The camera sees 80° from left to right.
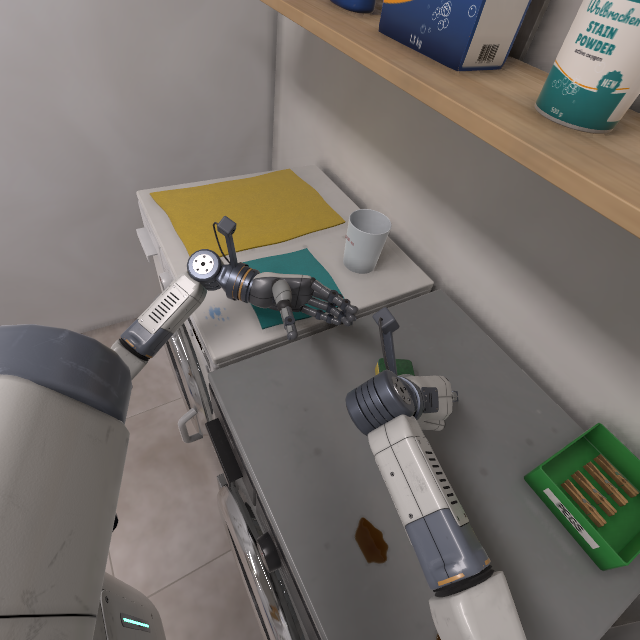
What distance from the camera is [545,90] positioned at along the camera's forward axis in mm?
439

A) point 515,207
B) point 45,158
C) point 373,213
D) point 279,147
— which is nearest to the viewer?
point 515,207

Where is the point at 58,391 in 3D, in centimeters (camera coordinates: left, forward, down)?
(10.2, 14.8, 2.8)

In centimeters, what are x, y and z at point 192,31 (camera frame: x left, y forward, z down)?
(37.7, 112.8, -85.4)

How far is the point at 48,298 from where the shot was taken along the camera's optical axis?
150.1 cm

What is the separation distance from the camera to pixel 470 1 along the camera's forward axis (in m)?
0.47

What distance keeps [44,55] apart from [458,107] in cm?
114.7

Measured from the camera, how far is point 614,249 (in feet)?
1.94

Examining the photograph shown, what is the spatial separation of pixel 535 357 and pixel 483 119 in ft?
1.73

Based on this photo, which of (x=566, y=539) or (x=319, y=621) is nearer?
(x=319, y=621)

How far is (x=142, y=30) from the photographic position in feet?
3.51

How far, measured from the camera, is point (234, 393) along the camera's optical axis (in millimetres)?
658

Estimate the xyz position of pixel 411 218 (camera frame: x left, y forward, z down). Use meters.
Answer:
(-0.230, 0.960, -0.255)

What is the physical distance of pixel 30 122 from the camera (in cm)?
109.0

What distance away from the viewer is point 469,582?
31.7 centimetres

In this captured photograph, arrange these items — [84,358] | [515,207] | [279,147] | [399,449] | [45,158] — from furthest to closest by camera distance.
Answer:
[279,147] → [45,158] → [515,207] → [399,449] → [84,358]

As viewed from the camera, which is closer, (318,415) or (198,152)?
(318,415)

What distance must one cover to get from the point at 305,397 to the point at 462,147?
0.59 m

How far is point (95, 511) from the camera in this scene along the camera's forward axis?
14.3 centimetres

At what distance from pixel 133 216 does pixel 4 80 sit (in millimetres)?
513

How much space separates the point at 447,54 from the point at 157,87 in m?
1.01

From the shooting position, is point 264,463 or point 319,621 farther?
point 264,463

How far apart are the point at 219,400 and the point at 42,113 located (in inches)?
41.45
